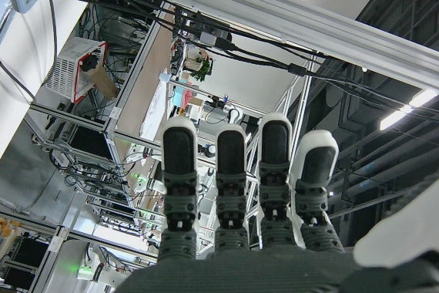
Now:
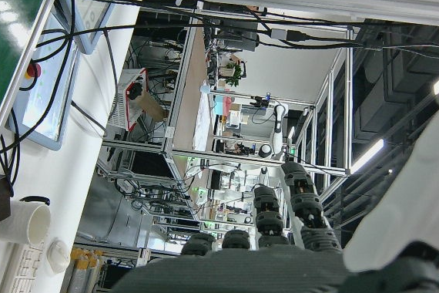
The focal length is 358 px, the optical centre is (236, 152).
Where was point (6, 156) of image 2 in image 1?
out of view
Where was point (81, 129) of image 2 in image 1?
[3, 89]
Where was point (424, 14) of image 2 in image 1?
[349, 52]
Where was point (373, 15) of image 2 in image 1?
[300, 41]
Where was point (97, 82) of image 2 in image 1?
[34, 44]
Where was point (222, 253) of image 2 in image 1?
on the gripper
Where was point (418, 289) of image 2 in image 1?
on the gripper
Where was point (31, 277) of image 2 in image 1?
out of view
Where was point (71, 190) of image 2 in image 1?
out of view
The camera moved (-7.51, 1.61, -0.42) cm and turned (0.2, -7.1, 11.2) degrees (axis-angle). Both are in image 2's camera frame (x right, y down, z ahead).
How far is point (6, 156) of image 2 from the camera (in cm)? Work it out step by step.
Match in image 1: out of view, so can't triangulate
Depth by eye ≈ 68.5 cm
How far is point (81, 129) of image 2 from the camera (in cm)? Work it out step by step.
Match in image 1: (3, 89)
Lens distortion: small
Corrected for the turn = (3, 89) rotated by (-0.2, 7.1, -11.2) degrees = (55, 134)
Disparity in x = 55 − 81 = -26 px
Pixels from centre = 55 − 236 = -181 px
Depth = (focal length × move right − pixels from centre × move ahead) / disparity = (358 × (-7.51) − (-181) × (-0.42)) / (-26) = (-2688.58 − 76.02) / (-26) = -2764.6 / (-26) = 106.3 cm
